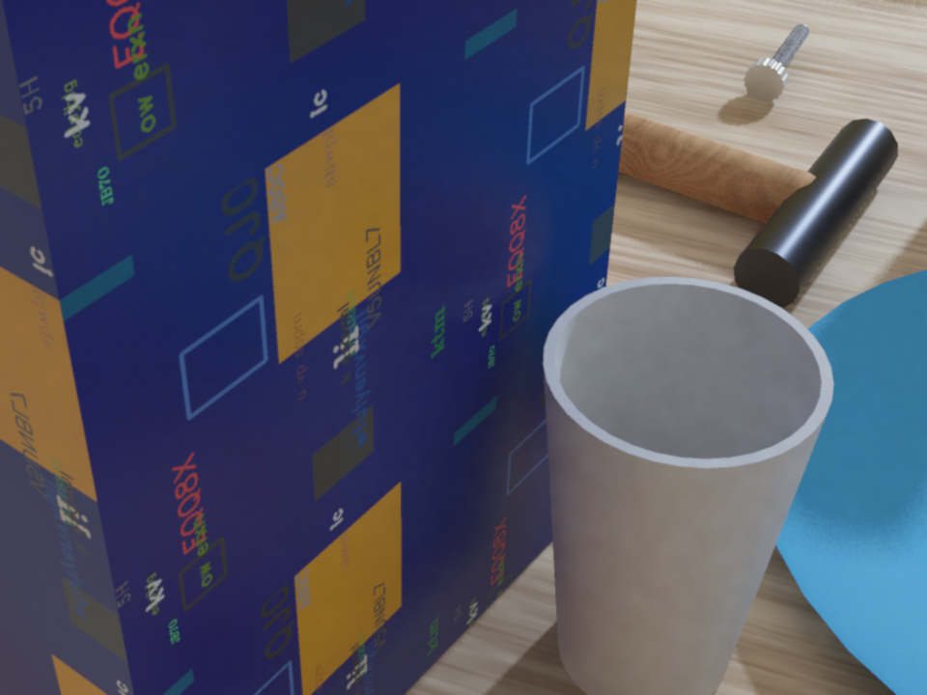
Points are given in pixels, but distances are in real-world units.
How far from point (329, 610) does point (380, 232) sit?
0.352 ft

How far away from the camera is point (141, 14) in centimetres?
24.3

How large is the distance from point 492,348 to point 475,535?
0.223 ft

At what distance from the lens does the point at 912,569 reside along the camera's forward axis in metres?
0.48

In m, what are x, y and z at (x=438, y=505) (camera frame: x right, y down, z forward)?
(-0.007, 0.042, 0.411)

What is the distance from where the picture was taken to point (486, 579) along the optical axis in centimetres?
46.0

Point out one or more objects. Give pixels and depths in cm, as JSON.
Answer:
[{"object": "cup", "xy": [660, 518], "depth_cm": 37.6}]

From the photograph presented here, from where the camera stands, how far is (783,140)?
67.8cm

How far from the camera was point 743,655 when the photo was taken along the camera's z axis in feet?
1.51

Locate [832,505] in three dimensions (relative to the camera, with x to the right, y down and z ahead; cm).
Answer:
(11.9, 5.1, 49.2)

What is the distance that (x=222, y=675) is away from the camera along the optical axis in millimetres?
353

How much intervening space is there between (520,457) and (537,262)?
0.07 m

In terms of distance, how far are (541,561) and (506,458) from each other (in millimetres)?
65

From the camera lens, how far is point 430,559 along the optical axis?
1.380 ft

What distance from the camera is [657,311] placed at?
0.42 m

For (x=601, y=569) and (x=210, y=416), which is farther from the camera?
(x=601, y=569)

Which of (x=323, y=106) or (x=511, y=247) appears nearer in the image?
(x=323, y=106)

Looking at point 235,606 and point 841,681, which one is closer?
point 235,606
